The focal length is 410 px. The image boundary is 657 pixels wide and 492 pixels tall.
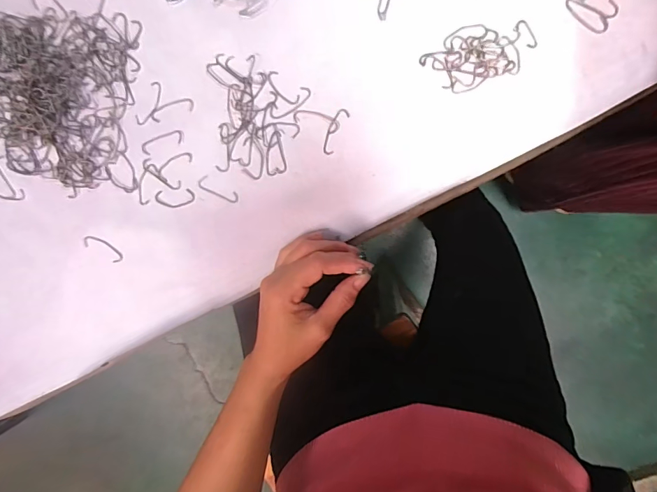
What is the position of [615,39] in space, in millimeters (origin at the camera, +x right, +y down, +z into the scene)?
(226, -163, 321)

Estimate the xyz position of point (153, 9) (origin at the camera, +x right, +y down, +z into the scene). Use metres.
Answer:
(-0.158, -0.213, 0.366)

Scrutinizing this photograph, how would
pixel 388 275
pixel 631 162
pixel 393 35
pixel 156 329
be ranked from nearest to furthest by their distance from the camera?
1. pixel 393 35
2. pixel 156 329
3. pixel 631 162
4. pixel 388 275

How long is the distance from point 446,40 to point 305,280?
231mm

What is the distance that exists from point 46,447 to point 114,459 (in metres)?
0.218

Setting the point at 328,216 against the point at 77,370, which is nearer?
the point at 328,216

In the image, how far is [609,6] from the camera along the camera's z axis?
32.0 cm

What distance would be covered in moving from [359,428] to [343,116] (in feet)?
0.910

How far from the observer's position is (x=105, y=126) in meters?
0.382

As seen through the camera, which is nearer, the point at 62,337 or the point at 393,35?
the point at 393,35

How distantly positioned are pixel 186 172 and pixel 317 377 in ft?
0.927

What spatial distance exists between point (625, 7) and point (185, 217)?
40.2cm

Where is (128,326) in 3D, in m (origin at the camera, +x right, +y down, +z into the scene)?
(-0.194, 0.077, 0.394)

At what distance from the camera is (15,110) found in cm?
37.9

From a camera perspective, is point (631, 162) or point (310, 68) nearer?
point (310, 68)

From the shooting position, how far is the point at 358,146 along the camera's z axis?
351 millimetres

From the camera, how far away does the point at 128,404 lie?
129.6 cm

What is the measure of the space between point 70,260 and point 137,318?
0.084 m

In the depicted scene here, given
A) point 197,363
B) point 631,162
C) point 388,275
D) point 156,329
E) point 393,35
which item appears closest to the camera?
point 393,35

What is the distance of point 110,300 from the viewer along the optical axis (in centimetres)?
39.3

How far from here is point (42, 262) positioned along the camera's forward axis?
39.2 cm

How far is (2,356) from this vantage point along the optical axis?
1.361ft

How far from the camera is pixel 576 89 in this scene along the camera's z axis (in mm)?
325
